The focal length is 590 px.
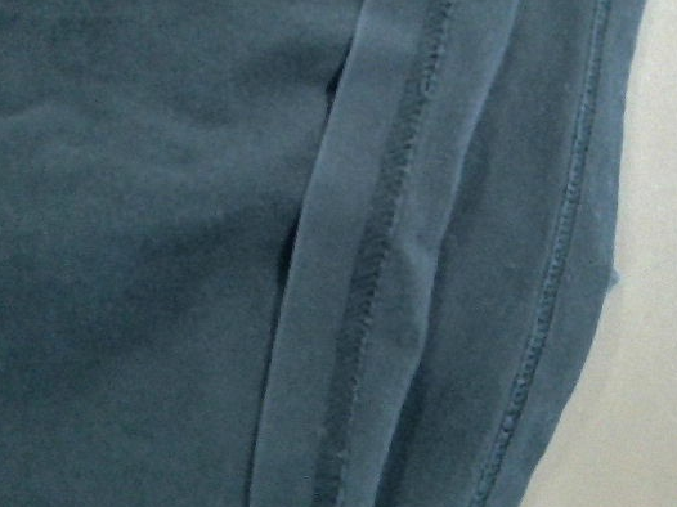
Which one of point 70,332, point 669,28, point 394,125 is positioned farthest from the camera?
point 669,28

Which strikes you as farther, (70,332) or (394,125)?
(394,125)

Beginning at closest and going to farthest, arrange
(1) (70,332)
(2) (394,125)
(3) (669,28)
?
(1) (70,332) < (2) (394,125) < (3) (669,28)

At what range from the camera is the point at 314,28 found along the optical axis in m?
0.146

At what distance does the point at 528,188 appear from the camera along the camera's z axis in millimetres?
156

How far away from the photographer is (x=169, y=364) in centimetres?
13.5

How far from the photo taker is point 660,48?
186mm

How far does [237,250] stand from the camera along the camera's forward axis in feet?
0.449

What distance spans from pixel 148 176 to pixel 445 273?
75mm

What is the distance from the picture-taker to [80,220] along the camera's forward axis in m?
0.119

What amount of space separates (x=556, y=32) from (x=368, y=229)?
0.080 m

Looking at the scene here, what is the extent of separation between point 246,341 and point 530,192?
0.083 meters

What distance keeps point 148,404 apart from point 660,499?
0.503ft

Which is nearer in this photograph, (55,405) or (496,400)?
(55,405)

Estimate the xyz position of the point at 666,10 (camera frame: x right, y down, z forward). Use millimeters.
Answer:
(105, -78, 187)

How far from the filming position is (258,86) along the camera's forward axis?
142mm

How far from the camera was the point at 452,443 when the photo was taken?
148 millimetres

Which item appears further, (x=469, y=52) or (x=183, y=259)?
(x=469, y=52)

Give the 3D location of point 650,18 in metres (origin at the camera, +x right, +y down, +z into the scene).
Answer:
(0.099, -0.074, 0.185)

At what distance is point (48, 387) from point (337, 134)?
0.277 feet

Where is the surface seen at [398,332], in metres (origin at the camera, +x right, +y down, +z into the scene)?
(0.015, 0.019, 0.145)

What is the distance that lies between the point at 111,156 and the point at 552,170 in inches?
4.29

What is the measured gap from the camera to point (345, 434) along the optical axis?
0.142m
